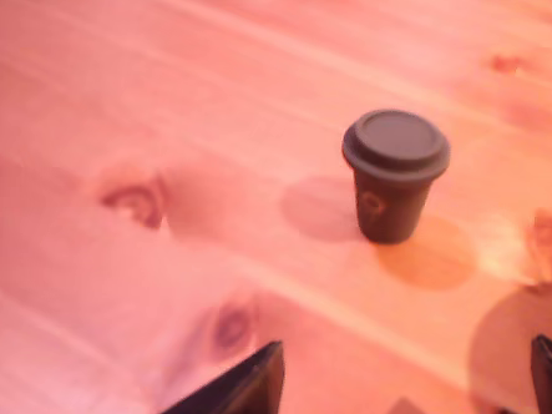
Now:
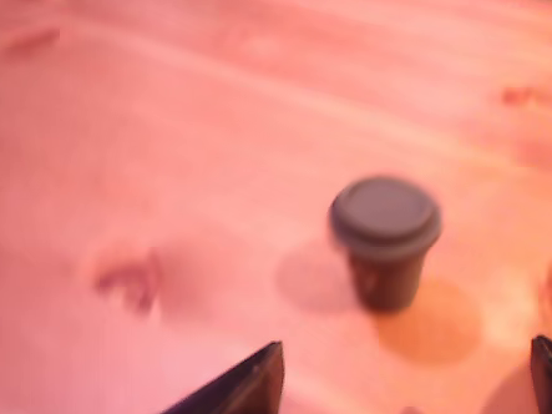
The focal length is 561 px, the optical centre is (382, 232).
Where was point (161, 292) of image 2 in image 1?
[169, 211]
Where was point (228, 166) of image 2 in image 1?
[230, 103]
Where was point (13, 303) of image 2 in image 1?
[17, 213]
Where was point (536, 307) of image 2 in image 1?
[524, 245]
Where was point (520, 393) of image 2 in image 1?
[510, 315]
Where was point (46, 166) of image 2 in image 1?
[43, 89]
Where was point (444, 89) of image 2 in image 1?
[437, 51]
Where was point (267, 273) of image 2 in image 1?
[272, 202]
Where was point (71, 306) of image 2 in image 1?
[78, 218]
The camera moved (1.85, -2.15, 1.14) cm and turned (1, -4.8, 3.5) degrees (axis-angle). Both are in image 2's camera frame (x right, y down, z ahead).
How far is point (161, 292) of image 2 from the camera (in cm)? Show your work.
Match in image 1: (169, 211)
Lens distortion: small
Without the rotation = (169, 211) rotated by (-1, 4.8, -3.5) degrees = (221, 233)
Disparity in x = 221 - 161 = 60 px
Pixels from centre = 221 - 382 = -161 px
Depth = (focal length · move right - pixels from centre · move ahead) / disparity = (561 · 1.85 - (-161) · 1.14) / 60 = (1037.85 - (-183.54)) / 60 = 1221.39 / 60 = 20.4 cm
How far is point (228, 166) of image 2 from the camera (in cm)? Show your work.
Match in image 1: (230, 103)
Lens distortion: small
Without the rotation = (230, 103) rotated by (-1, 4.8, -3.5) degrees = (273, 124)
Disparity in x = 273 - 228 = 45 px
Pixels from centre = 273 - 382 = -109 px
Depth = (focal length · move right - pixels from centre · move ahead) / disparity = (561 · 1.85 - (-109) · 1.14) / 45 = (1037.85 - (-124.26)) / 45 = 1162.11 / 45 = 25.8 cm
